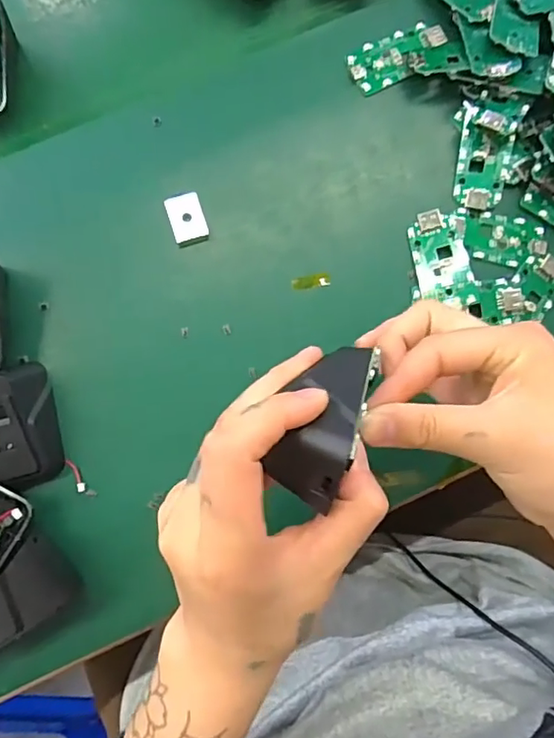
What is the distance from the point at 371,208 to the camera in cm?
34.3

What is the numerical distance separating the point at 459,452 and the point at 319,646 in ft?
0.652

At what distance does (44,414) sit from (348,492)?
191 mm

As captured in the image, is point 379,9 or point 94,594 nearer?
point 94,594

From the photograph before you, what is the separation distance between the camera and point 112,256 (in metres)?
0.336

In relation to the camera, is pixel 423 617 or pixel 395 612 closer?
pixel 423 617

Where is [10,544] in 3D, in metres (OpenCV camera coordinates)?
(-0.144, 0.095, 0.295)

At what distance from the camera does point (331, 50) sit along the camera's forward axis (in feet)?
1.167

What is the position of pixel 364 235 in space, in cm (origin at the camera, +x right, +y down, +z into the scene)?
(5.5, -8.4, 34.2)

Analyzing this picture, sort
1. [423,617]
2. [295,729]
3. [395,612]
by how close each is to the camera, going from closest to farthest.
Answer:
[295,729], [423,617], [395,612]

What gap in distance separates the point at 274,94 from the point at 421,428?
0.250 metres

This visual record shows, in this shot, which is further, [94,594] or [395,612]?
[395,612]

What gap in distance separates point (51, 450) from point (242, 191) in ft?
0.641

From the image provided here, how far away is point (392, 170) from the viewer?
34.8cm

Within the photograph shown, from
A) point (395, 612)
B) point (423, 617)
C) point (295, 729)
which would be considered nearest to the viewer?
point (295, 729)

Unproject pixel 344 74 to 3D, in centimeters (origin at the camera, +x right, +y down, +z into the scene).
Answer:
(4.4, -19.1, 35.2)

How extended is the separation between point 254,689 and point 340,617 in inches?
6.20

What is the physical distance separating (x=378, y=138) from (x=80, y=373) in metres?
0.239

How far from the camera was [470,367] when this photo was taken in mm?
238

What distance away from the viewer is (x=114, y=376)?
1.079 feet

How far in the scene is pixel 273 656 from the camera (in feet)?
0.724

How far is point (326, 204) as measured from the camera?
1.125 ft

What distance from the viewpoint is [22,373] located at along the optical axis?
12.15 inches
